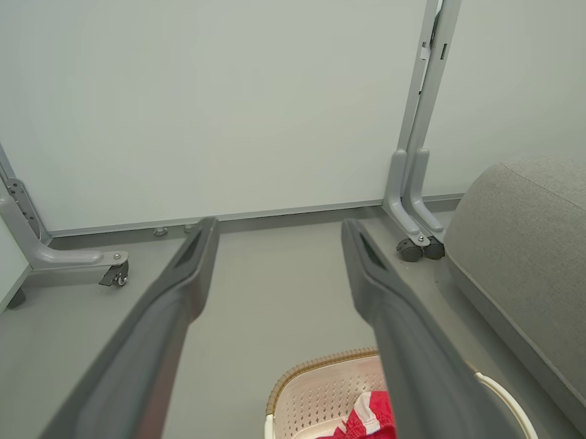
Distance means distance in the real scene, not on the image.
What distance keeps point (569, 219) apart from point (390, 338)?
53.5cm

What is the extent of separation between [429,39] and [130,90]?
26.50 inches

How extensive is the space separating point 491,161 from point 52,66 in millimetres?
1125

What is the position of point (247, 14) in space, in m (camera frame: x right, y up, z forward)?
(-0.090, 0.408, 0.589)

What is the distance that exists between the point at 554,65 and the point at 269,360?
1007 mm

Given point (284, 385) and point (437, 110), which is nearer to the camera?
point (284, 385)

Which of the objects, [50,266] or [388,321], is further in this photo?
[50,266]

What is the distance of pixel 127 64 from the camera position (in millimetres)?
582

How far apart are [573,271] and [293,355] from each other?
1.506ft

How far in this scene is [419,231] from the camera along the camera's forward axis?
81.8 cm

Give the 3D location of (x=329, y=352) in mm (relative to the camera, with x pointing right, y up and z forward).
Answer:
(70, -259, 610)

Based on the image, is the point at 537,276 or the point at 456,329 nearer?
the point at 537,276

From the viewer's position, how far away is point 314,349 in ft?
2.01

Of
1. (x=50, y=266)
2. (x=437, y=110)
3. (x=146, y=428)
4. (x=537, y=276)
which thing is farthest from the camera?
(x=437, y=110)

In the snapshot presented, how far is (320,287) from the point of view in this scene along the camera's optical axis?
74.0 centimetres

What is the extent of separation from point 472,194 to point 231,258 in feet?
1.85

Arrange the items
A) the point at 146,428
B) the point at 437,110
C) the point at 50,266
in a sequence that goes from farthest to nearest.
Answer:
the point at 437,110 → the point at 50,266 → the point at 146,428

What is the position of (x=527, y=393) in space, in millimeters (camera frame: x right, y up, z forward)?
(410, -305, 556)

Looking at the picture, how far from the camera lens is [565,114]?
0.90 meters

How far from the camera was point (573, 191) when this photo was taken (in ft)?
1.56

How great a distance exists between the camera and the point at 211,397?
1.731 ft

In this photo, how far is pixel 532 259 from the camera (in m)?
0.49

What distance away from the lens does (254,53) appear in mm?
631
